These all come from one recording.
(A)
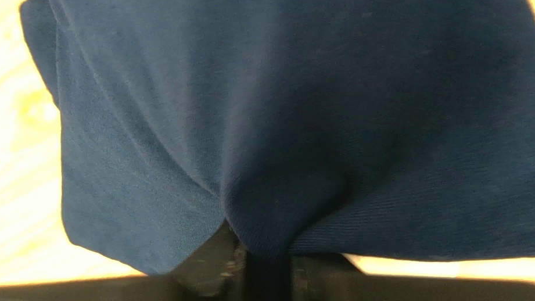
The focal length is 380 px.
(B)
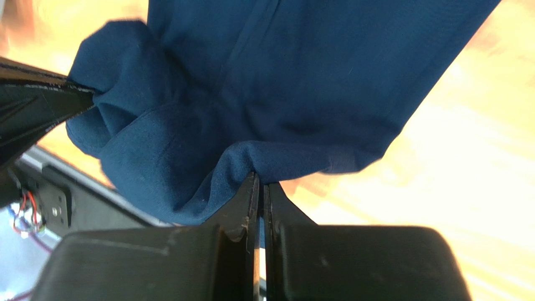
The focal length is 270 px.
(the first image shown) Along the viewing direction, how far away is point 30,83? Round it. 32 cm
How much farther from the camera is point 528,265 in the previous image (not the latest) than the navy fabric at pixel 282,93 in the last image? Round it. 4 cm
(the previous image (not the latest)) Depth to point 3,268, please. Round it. 43 cm
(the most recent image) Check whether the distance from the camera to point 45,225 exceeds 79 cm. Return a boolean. false
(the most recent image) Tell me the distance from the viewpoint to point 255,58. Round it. 19 cm
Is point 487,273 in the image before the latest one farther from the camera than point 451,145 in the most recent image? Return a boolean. true
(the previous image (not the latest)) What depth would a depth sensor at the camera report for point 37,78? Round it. 32 cm
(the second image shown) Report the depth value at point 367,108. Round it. 18 cm
